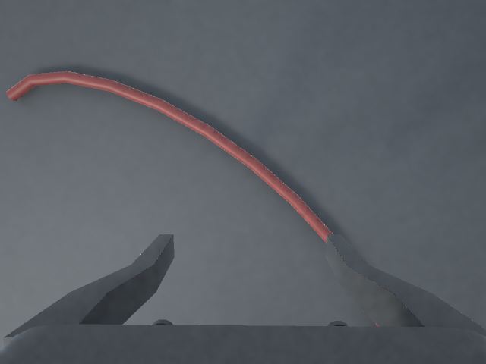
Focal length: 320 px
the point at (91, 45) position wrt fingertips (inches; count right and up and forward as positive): (-3.3, +3.6, +2.1)
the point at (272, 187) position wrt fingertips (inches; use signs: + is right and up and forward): (+0.5, +0.6, +1.7)
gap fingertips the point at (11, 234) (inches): 6.1
